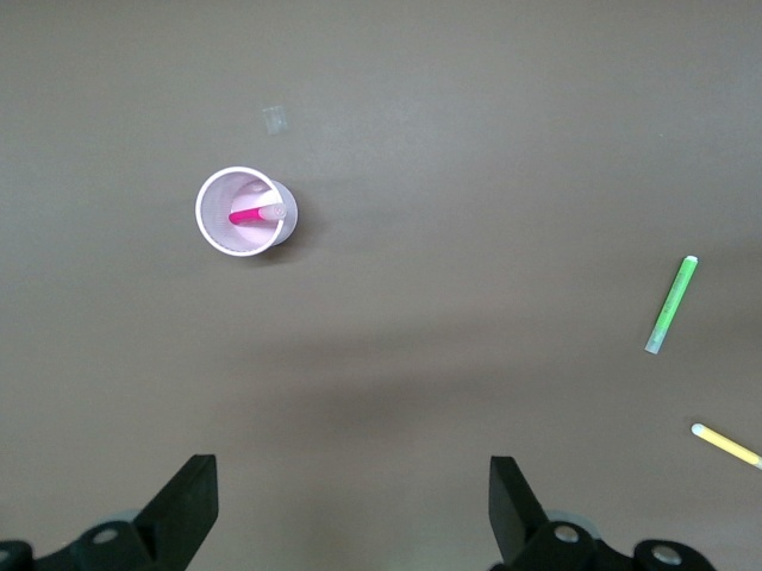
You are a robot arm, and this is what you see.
How far forward along the gripper's pointing direction does the pink marker located at <270, 213> sit relative to the gripper's fingertips? Answer in centimetres. Format: JSON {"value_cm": 31.4}
What planar move lines the claw up with the pink marker located at <270, 213>, no forward motion? Answer in centimetres. Format: JSON Use signs: + is right and down. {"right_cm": -10.5, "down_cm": -11.3}
